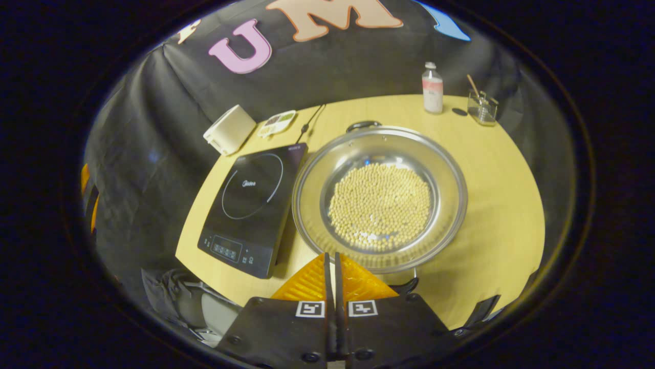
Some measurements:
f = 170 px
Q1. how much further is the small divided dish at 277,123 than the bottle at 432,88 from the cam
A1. approx. 303 mm

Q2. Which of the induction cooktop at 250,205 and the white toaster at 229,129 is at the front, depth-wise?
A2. the induction cooktop

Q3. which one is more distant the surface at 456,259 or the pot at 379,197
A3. the pot at 379,197

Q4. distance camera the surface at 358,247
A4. approx. 266 mm

